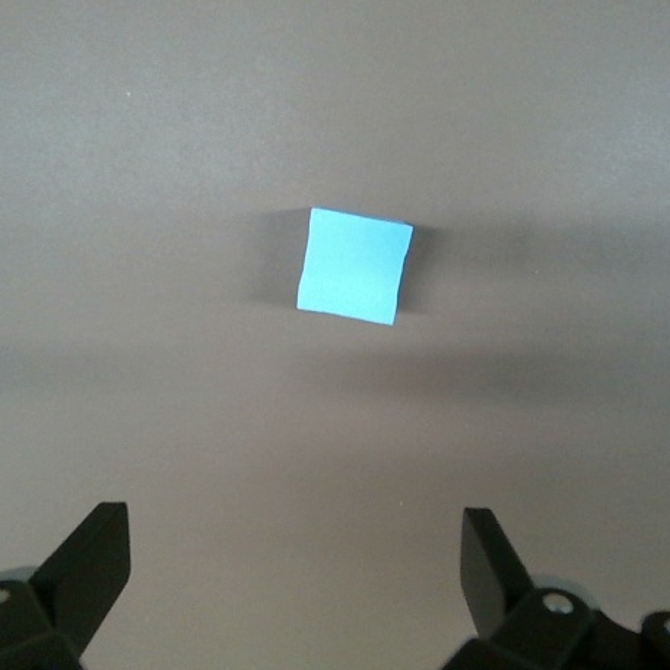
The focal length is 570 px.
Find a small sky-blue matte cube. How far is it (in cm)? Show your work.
Position in the image: (353, 257)
Endpoints: (344, 315), (362, 216)
Size in the image = √((362 − 344)² + (315 − 216)²) = 101 px
Actual size ≈ 5.9 cm
Depth = focal length × actual size / size in the image = 570 × 5.9 / 101 = 33.3 cm
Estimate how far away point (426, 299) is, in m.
0.397
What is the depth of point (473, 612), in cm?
13.9
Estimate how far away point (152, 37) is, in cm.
36.1
